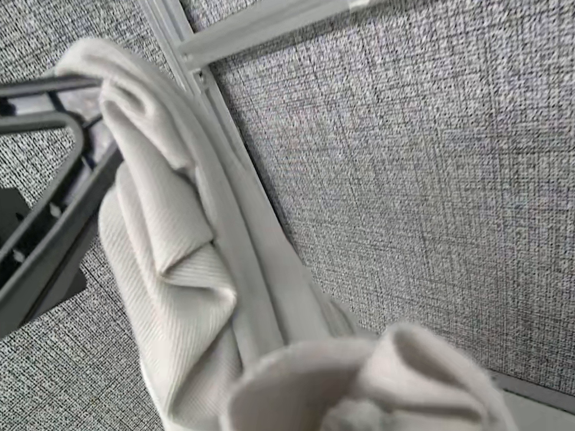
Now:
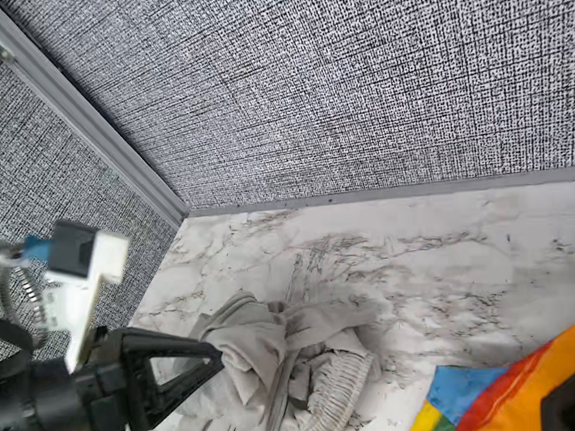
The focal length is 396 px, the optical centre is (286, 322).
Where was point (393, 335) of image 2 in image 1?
out of view
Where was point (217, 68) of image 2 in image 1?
[425, 229]
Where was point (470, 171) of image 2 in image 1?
out of view
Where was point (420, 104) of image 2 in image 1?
out of view
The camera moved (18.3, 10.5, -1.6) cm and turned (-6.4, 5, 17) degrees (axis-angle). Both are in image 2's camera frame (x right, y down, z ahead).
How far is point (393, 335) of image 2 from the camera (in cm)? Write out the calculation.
Same point in image 1: out of view, so can't triangulate
Depth ≈ 43.0 cm
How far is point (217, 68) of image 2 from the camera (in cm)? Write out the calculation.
Same point in image 1: (425, 229)
Lens distortion: small, but non-square pixels can throw off triangulation
Depth ≈ 53.6 cm
